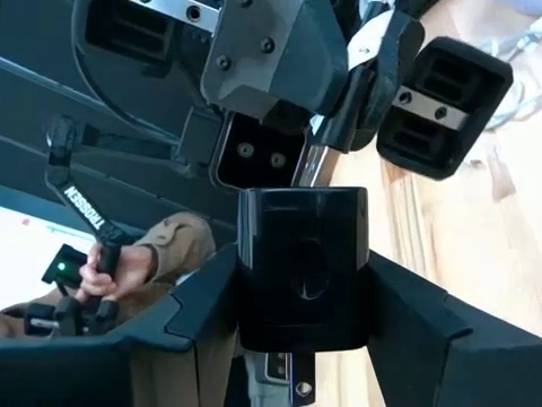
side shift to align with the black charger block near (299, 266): Left by 3 mm.
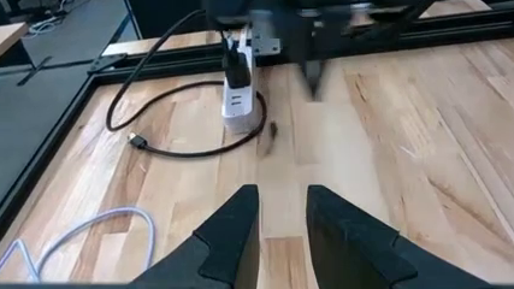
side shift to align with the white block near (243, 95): Left by 17 mm.
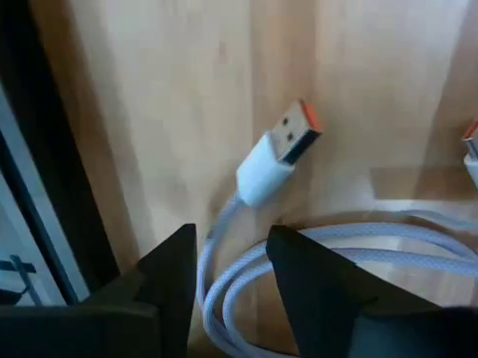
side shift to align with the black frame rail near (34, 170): Left by 60 mm.
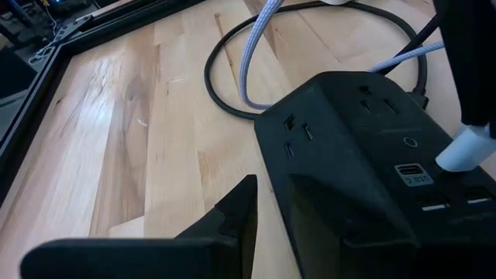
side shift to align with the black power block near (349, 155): Right by 27 mm.
